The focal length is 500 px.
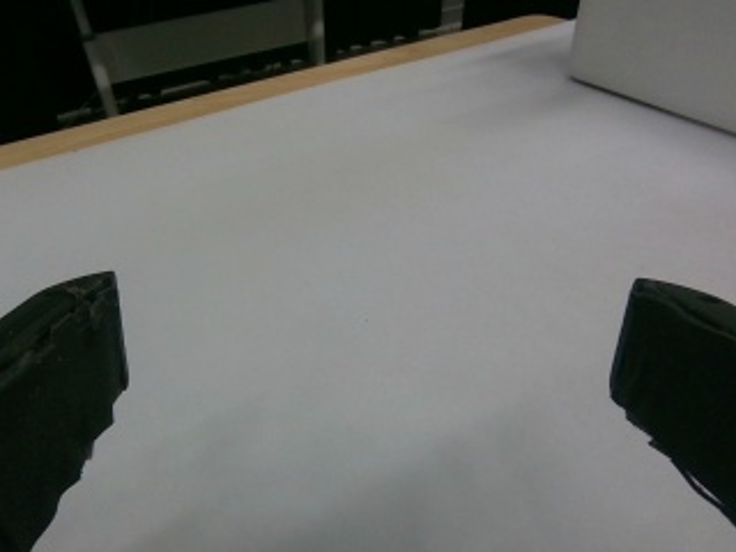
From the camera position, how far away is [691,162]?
33.1cm

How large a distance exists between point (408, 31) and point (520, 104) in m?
2.333

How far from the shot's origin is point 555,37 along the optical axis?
1.742 feet

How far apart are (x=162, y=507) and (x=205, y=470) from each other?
0.017 metres

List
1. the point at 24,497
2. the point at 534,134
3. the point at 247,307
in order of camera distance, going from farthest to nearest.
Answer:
the point at 534,134, the point at 247,307, the point at 24,497

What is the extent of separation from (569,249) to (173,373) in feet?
0.651

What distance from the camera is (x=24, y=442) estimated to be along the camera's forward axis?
0.059 m

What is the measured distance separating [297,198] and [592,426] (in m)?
0.192

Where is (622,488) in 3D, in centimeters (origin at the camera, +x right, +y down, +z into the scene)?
(8.1, 6.8, 16.7)

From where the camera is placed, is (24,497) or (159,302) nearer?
(24,497)

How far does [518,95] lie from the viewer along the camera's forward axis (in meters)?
0.415

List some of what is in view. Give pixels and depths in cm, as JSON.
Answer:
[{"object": "bin", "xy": [709, 70], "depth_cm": 35.0}]

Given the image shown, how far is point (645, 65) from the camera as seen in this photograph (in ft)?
1.249

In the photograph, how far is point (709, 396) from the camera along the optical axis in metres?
0.078

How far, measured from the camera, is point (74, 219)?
277 mm

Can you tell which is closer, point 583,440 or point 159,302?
point 583,440

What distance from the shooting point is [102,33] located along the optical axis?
140.9 centimetres

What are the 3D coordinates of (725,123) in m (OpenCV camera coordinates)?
(0.238, -0.103, 0.356)
